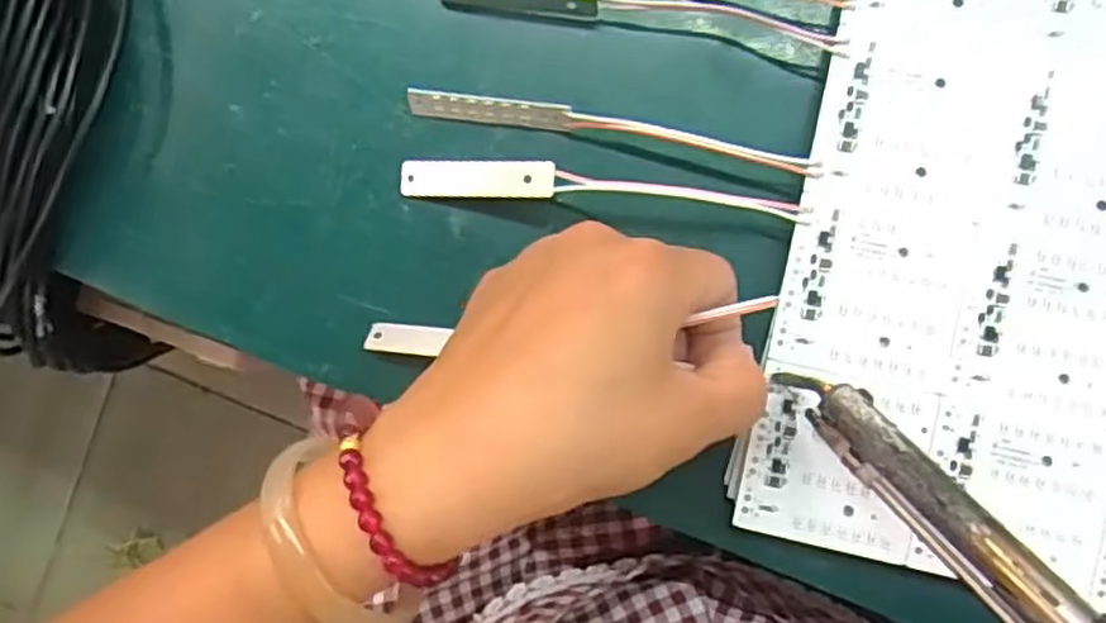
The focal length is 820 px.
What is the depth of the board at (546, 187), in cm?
28.3
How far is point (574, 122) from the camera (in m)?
0.28
